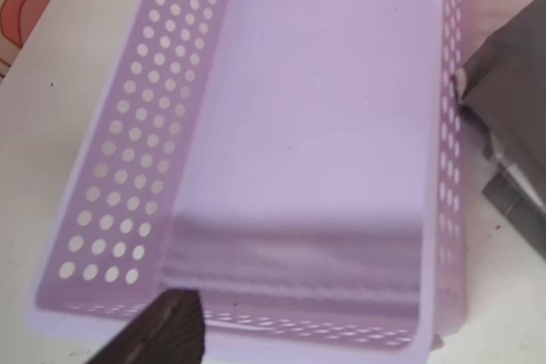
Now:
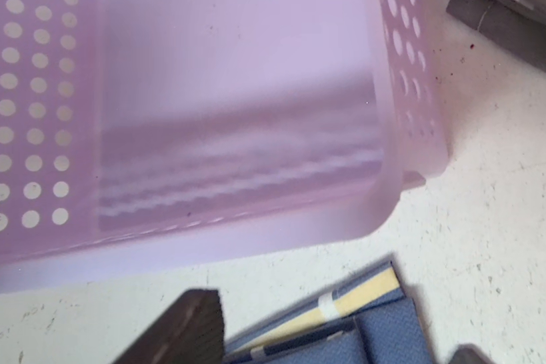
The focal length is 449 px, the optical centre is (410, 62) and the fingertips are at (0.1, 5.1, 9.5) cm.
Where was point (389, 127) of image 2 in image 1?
[427, 296]
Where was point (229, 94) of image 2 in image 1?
[291, 209]
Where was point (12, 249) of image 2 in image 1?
[93, 297]
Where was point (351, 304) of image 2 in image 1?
out of view
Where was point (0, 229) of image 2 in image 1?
[90, 278]
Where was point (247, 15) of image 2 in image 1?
[319, 147]
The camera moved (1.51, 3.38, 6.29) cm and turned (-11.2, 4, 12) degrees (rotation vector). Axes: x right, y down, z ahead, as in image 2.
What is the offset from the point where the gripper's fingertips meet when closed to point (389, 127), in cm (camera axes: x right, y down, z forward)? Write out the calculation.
Match in image 1: (427, 296)
Lens distortion: small, but non-square pixels can throw off triangulation
Depth: about 14.0 cm
Right of the camera = (x - centre x) * depth / focal length = (389 - 410) * 14.0 / 449 = -0.7 cm
Down from the camera = (y - centre y) * depth / focal length = (127 - 62) * 14.0 / 449 = 2.0 cm
Offset = (right, down, depth) - fingertips = (-0.7, 2.0, 14.0) - (0.1, 5.1, 9.5) = (-0.8, -3.1, 4.5) cm
If I closed now, would that point be between the fingertips? no
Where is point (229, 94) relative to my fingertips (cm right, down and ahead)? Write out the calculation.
Match in image 1: (291, 209)
Lens distortion: small
Corrected for the turn = (291, 209) rotated by (11.2, -4, -12) degrees = (287, 143)
Disparity in x = 287 - 229 = 58 px
Pixels from centre = 287 - 410 = -123 px
Depth = (focal length * move right - pixels from centre * move ahead) / disparity = (449 * 1.51 - (-123) * 6.29) / 58 = (677.99 - (-773.67)) / 58 = 1451.66 / 58 = 25.0 cm
Right of the camera = (x - centre x) * depth / focal length = (229 - 410) * 25.0 / 449 = -10.1 cm
Down from the camera = (y - centre y) * depth / focal length = (94 - 62) * 25.0 / 449 = 1.8 cm
Offset = (right, down, depth) - fingertips = (-10.1, 1.8, 25.0) - (0.1, 5.1, 9.5) = (-10.2, -3.3, 15.5) cm
If I closed now, would that point be between the fingertips? no
